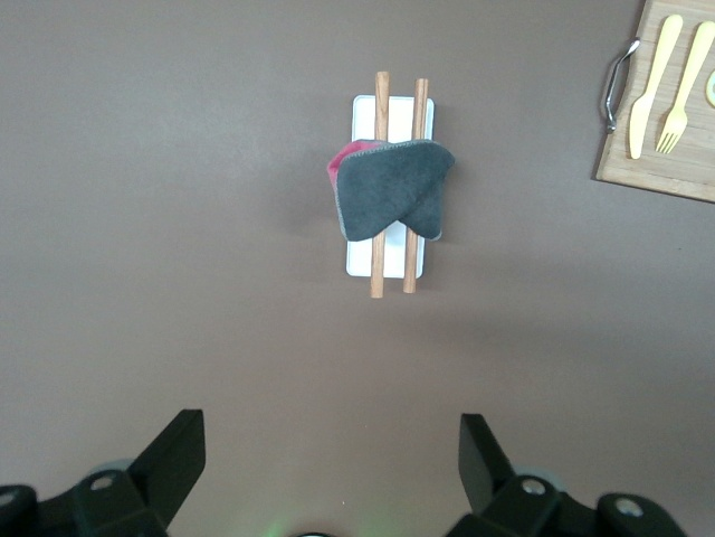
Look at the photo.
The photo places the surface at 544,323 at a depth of 0.629 m.
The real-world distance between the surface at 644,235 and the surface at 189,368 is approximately 0.686 m.
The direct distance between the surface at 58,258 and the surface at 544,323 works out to 0.711 m.
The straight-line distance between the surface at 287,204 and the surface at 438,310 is 0.262 m.
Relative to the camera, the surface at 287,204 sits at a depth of 0.603 m.
